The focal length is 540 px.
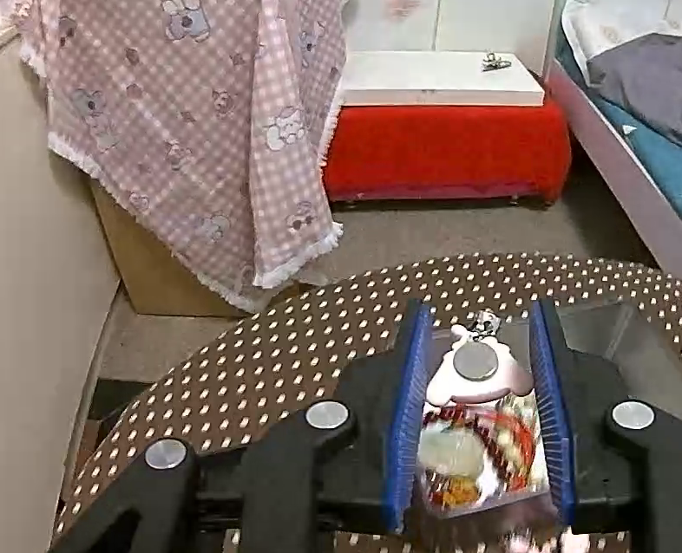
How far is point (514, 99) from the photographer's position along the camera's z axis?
1312 mm

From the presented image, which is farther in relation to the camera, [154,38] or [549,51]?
[549,51]

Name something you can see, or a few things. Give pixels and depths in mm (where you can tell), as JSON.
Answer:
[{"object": "red bead string", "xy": [508, 440]}, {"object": "round brown polka-dot table", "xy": [270, 367], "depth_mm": 329}, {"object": "round metal disc", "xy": [478, 368], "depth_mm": 113}]

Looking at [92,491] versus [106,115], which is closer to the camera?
[92,491]

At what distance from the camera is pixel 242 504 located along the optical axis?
0.07m

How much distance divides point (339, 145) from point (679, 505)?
136.9 cm

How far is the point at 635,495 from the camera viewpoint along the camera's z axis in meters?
0.06

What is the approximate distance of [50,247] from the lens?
93.4 cm

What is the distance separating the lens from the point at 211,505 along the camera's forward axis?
75 mm

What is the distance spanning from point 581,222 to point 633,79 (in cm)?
48.3

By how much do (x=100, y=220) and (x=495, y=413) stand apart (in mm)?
1079

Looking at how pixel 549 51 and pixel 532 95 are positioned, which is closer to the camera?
pixel 532 95

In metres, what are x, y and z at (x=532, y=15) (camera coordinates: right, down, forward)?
(0.565, -0.801, 1.425)

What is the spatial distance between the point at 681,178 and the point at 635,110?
27.3 cm

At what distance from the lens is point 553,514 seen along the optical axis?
224mm

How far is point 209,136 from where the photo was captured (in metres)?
0.91

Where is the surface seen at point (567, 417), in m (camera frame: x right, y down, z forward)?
(0.034, 0.023, 0.078)

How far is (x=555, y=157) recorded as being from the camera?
4.577ft
